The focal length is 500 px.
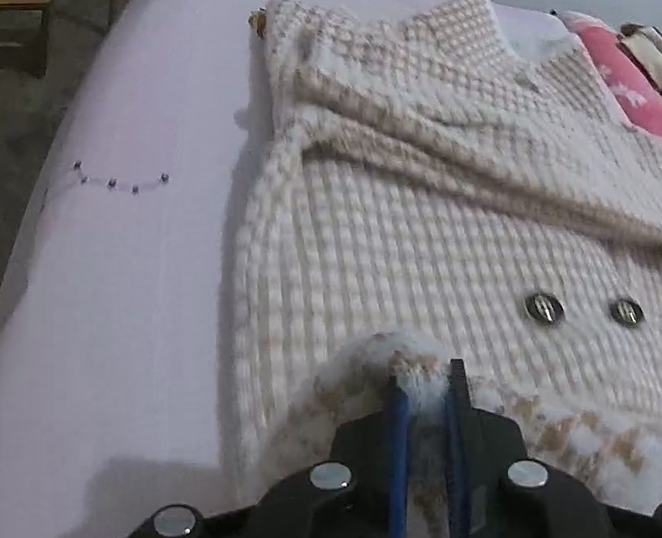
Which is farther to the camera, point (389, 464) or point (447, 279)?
point (447, 279)

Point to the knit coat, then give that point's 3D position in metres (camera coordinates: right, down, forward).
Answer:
[458,233], at (0.075, -0.021, 0.287)

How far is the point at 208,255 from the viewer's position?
0.243 m

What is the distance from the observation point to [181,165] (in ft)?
0.875

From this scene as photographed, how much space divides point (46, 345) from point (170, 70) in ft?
0.653

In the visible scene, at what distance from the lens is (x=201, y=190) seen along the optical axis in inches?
10.36

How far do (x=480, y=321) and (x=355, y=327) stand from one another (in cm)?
6.9

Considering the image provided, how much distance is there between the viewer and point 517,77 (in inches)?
18.39

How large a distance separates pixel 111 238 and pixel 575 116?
0.423 meters

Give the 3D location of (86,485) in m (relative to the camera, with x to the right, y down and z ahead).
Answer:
(-0.100, 0.084, 0.168)

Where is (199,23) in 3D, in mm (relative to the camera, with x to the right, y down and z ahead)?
(-109, -187, 345)

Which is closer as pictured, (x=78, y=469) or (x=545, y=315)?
(x=78, y=469)

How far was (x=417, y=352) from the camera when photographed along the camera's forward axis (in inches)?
4.79

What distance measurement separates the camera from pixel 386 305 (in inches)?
9.75

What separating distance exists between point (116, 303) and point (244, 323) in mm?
61

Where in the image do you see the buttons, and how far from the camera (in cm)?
(543, 307), 26.7 cm

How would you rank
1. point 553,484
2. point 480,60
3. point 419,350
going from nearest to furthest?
point 553,484 < point 419,350 < point 480,60

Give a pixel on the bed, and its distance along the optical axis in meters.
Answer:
(109, 233), 0.230 meters

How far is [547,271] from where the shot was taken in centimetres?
29.3

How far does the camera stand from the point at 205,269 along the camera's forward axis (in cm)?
23.9
